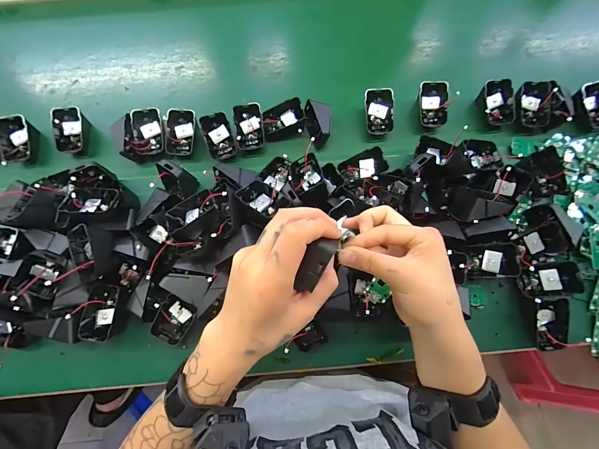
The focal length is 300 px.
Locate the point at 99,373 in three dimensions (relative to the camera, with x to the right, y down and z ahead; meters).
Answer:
(-0.264, 0.198, 0.390)

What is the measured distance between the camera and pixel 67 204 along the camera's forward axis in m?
0.392

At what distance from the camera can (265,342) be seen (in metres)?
0.227

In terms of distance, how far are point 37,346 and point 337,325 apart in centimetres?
40.7

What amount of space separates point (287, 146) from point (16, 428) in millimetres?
616

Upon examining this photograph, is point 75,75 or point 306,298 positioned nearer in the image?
point 306,298

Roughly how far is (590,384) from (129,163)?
4.873 ft

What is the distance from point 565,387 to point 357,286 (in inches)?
34.29

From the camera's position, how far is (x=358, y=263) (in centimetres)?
25.4

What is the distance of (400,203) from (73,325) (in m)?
0.452

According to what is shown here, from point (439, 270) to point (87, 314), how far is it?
0.422 m

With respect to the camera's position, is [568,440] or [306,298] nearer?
[306,298]

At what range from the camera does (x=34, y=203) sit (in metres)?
0.402

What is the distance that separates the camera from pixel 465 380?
26.2 centimetres

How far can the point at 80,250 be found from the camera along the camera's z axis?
38.7cm

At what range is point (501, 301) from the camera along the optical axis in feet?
1.354

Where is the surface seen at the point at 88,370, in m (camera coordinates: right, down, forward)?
(-0.279, 0.194, 0.391)

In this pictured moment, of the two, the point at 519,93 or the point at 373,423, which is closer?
the point at 373,423

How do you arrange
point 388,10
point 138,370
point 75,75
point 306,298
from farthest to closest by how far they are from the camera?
1. point 388,10
2. point 75,75
3. point 138,370
4. point 306,298

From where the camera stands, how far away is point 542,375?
89.3 cm

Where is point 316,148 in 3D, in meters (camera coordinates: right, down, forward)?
(0.027, -0.123, 0.477)

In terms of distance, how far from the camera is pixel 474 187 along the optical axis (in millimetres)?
426

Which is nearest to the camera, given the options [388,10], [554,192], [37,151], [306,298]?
[306,298]
